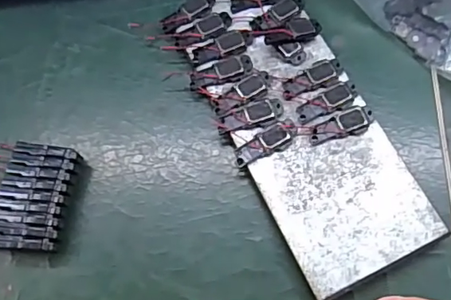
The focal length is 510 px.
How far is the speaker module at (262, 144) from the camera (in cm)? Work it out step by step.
Edges: (236, 158), (296, 126)
Actual span ≈ 3.9 cm
Span in pixels = √((296 - 236)² + (158 - 126)²) = 68 px
Distance from the camera = focal length · actual span / span in pixels = 510 · 3.9 / 68 = 29.2 cm
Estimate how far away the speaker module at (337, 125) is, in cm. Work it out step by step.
Edges: (310, 134), (373, 118)
Actual span ≈ 3.7 cm
Span in pixels = √((373 - 310)² + (134 - 118)²) = 65 px
Distance from the camera = focal length · actual span / span in pixels = 510 · 3.7 / 65 = 29.0 cm
